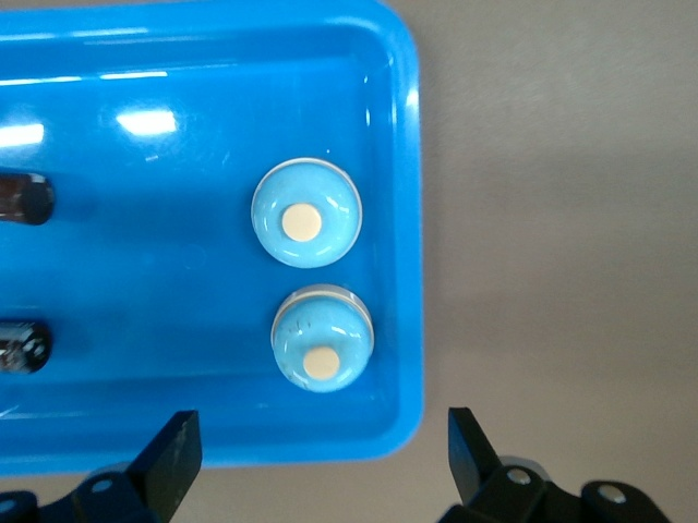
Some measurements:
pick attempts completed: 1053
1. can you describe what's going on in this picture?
a shiny blue tray sits on a plain beige-grey surface, with two round light blue objects with cream centers inside it and two dark cylindrical things poking in from the left. black gripper parts show along the bottom edge, and bright light reflects off the tray.
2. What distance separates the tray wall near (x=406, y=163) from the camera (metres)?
0.217
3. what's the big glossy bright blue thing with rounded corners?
it's a plastic tray.
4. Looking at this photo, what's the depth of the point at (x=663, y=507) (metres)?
0.315
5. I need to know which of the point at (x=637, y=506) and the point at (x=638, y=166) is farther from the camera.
point at (x=638, y=166)
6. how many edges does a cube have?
a cube has 12 edges.
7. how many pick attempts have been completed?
1053 pick attempts
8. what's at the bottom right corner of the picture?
a black gripper finger
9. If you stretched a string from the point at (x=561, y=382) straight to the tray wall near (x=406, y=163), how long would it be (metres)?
0.190
